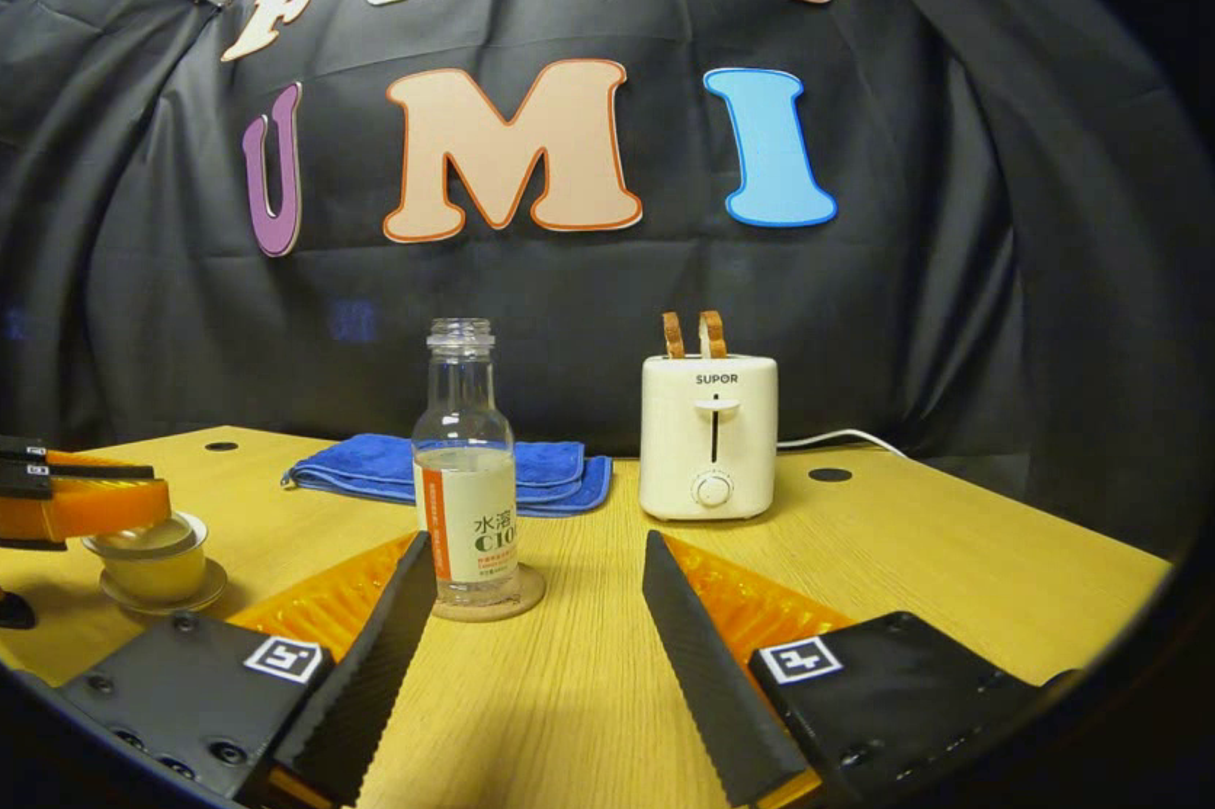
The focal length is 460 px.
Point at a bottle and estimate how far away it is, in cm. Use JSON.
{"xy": [461, 435], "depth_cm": 24.8}
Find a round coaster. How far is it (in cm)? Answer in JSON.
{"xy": [531, 584], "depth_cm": 27.7}
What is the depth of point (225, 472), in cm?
46.6
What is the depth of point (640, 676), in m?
0.175
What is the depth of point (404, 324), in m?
0.666
